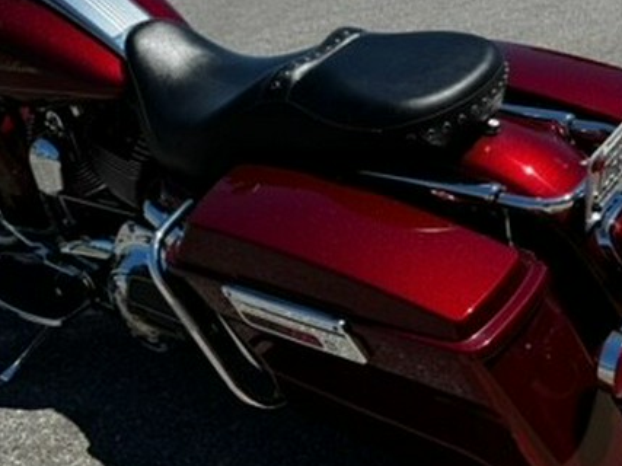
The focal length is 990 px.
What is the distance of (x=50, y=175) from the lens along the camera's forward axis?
9.03 ft

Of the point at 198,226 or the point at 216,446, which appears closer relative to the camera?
the point at 198,226

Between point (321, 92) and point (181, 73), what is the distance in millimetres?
567

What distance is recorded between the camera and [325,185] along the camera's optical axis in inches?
78.1

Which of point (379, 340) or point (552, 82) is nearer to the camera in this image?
point (379, 340)

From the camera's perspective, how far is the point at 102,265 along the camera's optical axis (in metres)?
2.74

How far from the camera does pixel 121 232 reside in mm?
2499

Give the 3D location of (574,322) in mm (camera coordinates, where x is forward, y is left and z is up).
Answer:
(2106, -552, -186)

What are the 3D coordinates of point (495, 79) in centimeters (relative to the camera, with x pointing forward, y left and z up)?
(195, -37, 30)

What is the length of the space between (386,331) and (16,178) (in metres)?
1.64

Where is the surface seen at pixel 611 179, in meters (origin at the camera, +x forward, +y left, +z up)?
(1.96, -0.59, 0.11)

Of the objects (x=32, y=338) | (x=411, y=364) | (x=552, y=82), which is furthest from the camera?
(x=32, y=338)

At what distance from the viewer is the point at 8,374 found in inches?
115

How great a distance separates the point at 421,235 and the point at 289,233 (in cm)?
25

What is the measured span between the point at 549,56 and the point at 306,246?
3.41ft

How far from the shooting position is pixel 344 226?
1.86 metres

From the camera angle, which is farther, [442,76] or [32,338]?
[32,338]

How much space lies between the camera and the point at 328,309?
1.80 metres

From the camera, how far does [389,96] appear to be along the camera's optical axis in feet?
6.18

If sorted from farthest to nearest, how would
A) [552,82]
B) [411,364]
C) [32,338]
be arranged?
[32,338] > [552,82] > [411,364]

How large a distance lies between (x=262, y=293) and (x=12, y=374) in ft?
4.41

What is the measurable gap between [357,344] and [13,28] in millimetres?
1355

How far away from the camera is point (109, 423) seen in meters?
2.77
